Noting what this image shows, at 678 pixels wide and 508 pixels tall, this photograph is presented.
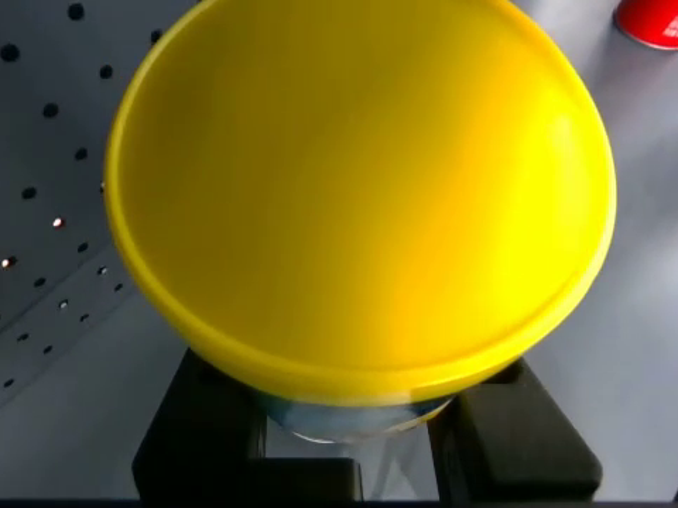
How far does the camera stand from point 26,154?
0.588 ft

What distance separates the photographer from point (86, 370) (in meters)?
0.26

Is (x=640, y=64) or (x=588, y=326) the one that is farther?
(x=640, y=64)

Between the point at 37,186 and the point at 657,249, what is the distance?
1.149ft

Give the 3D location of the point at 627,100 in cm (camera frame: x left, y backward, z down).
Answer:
(-21.8, -37.0, -11.6)

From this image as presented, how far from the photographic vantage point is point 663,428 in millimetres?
253

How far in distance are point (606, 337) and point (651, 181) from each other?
0.13m

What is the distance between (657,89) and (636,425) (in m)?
0.26

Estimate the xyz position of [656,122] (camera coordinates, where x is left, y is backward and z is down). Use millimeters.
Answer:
(-232, -360, -97)

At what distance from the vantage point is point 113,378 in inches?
10.27

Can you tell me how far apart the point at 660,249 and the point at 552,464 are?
0.30 m

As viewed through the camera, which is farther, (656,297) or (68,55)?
(656,297)

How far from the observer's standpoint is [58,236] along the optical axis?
21.6cm

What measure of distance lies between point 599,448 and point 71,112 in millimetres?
297

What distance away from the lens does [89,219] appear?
225 mm

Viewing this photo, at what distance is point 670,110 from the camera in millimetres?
366

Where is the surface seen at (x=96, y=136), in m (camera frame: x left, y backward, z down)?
(0.107, -0.199, -0.052)

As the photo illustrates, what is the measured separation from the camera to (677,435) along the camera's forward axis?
25.2 cm

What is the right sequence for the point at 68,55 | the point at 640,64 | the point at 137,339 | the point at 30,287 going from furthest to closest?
the point at 640,64
the point at 137,339
the point at 30,287
the point at 68,55

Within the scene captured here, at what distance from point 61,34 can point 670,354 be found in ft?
1.10

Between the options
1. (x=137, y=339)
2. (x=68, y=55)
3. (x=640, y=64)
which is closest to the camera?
(x=68, y=55)

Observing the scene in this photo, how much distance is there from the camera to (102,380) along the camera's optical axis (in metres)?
0.26

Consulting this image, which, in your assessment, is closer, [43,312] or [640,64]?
[43,312]
